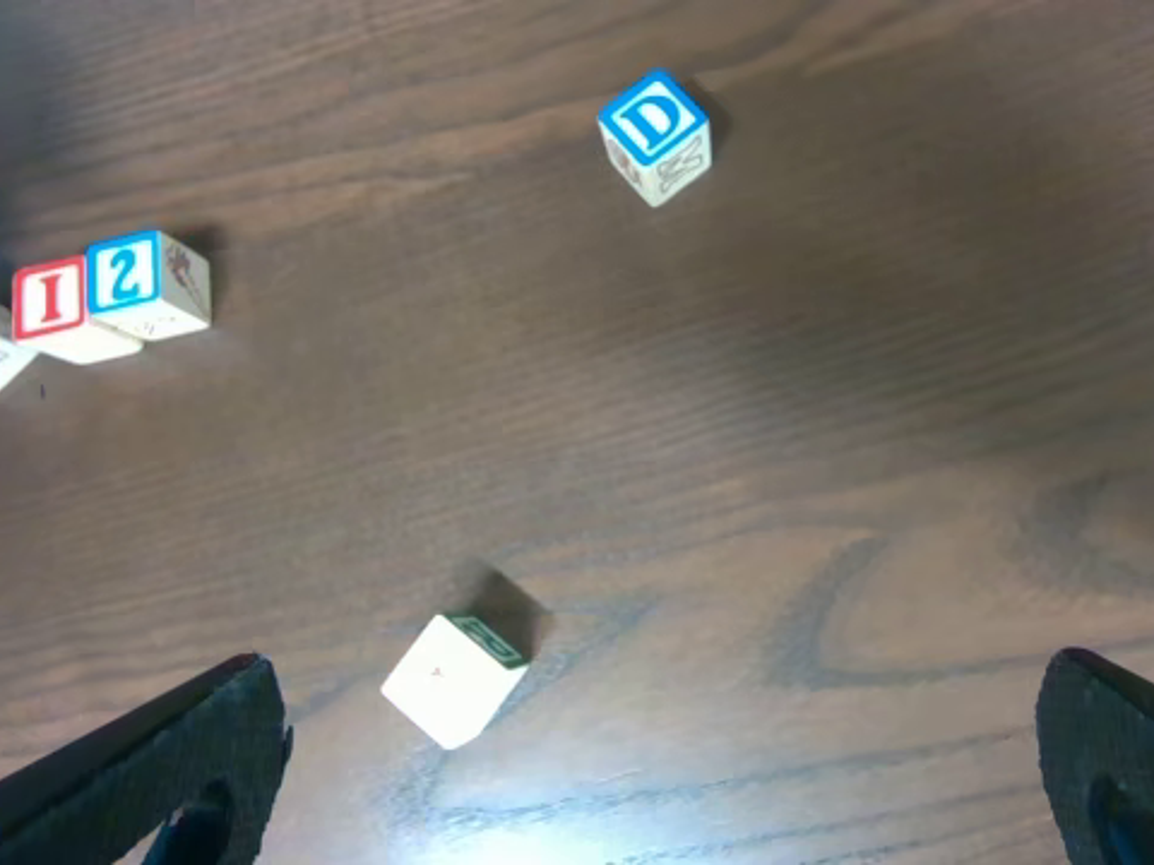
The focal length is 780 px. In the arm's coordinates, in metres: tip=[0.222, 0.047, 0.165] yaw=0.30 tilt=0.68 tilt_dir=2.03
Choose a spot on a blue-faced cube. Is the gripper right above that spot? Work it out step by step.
Blue-faced cube: at (152, 289)
Where the gripper would land: (716, 657)
Gap right in the image ≈ -0.202 m
Gap up in the image ≈ 0.128 m
Image right, in the arm's axes = (cos(yaw), sin(yaw)) = (cos(0.30), sin(0.30)) = (0.955, 0.296)
Image up, in the arm's axes = (-sin(yaw), cos(yaw)) = (-0.296, 0.955)
Move = gap right · image right + gap up · image up = -0.202 · (0.955, 0.296) + 0.128 · (-0.296, 0.955) = (-0.231, 0.062) m
New position = tip + move = (0.222, 0.047) + (-0.231, 0.062) = (-0.009, 0.109) m
Distance to move = √((-0.231)² + 0.062²) = 0.239 m
Lined up (within 0.02 m)? 0.239 ≥ 0.02, so no
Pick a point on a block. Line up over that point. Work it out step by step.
Block: at (652, 123)
Where the gripper would land: (716, 657)
Gap right in the image ≈ -0.018 m
Gap up in the image ≈ 0.182 m
Image right, in the arm's axes = (cos(yaw), sin(yaw)) = (cos(0.30), sin(0.30)) = (0.955, 0.296)
Image up, in the arm's axes = (-sin(yaw), cos(yaw)) = (-0.296, 0.955)
Move = gap right · image right + gap up · image up = -0.018 · (0.955, 0.296) + 0.182 · (-0.296, 0.955) = (-0.071, 0.168) m
New position = tip + move = (0.222, 0.047) + (-0.071, 0.168) = (0.151, 0.215) m
Distance to move = √((-0.071)² + 0.168²) = 0.182 m
Lined up to begin with (within 0.02 m)? 0.182 ≥ 0.02, so no
